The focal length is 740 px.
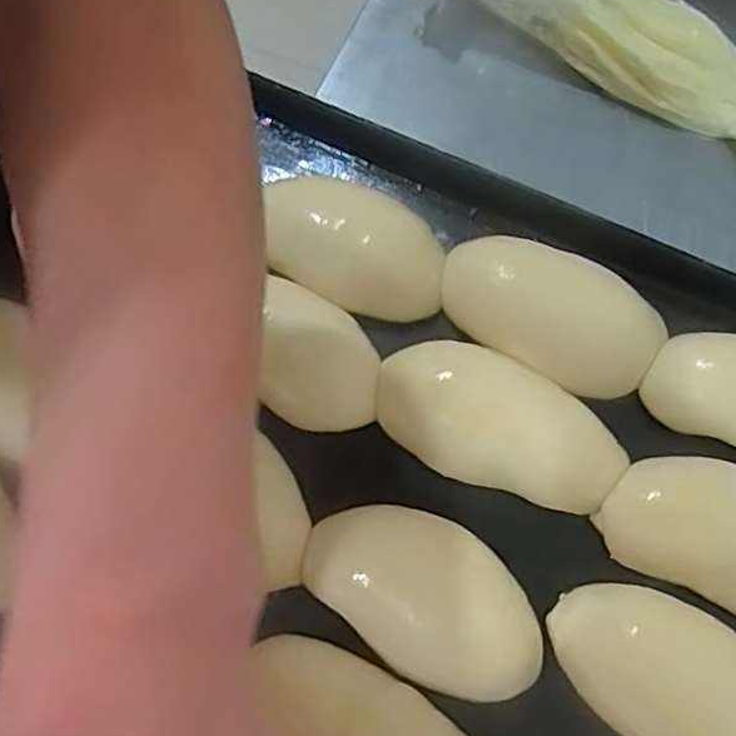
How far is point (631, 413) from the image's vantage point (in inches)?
16.71

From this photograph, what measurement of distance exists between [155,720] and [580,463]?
28.2 cm

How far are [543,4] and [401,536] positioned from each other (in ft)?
1.17

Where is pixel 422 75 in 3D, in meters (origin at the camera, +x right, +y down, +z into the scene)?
(0.044, -0.211, 0.525)

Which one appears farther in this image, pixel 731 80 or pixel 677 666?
pixel 731 80

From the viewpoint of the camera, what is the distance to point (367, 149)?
0.49 meters

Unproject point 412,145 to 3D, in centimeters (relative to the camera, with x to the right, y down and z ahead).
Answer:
(3.3, -14.3, 46.7)

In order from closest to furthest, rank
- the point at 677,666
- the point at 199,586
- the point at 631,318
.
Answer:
the point at 199,586 < the point at 677,666 < the point at 631,318

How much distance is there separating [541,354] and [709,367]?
9.6 centimetres

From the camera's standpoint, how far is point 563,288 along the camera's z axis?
1.396 feet

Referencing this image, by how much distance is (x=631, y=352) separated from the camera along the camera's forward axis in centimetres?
41.6

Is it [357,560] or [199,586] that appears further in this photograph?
[357,560]

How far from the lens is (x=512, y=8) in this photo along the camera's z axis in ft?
1.60

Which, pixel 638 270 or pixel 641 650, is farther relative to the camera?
pixel 638 270

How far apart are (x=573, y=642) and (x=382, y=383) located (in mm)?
179

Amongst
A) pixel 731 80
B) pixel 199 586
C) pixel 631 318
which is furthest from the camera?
pixel 731 80

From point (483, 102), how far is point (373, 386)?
22.5cm

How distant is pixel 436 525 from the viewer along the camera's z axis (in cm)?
41.1

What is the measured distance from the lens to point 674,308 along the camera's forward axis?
1.415 ft

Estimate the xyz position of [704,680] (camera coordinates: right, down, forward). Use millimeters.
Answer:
(177, 162, 363)

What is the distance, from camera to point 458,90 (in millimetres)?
516

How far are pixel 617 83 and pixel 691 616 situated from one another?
343 millimetres

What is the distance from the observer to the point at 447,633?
0.39 meters
